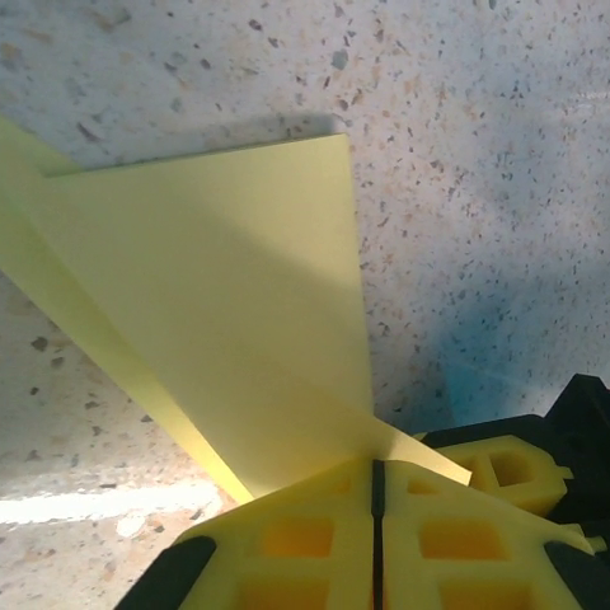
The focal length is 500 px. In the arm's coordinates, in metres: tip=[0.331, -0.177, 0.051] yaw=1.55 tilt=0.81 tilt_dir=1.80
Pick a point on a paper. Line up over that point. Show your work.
Paper: pixel (217, 259)
Going straight down, the gripper lands at: (266, 414)
Error right in the image ≈ -0.009 m
Error up in the image ≈ 0.039 m
Image right, in the arm's axes = (cos(yaw), sin(yaw)) = (cos(1.55), sin(1.55)) = (0.021, 1.000)
Image up, in the arm's axes = (-sin(yaw), cos(yaw)) = (-1.000, 0.021)
Move = error right × image right + error up × image up = -0.009 × (0.021, 1.000) + 0.039 × (-1.000, 0.021) = (-0.039, -0.008) m
Goal = tip + move = (0.331, -0.177) + (-0.039, -0.008) = (0.292, -0.185) m
Length of the move = √((-0.039)² + (-0.008)²) = 0.040 m
Lined up before the move (within 0.02 m)? 0.040 ≥ 0.02, so no
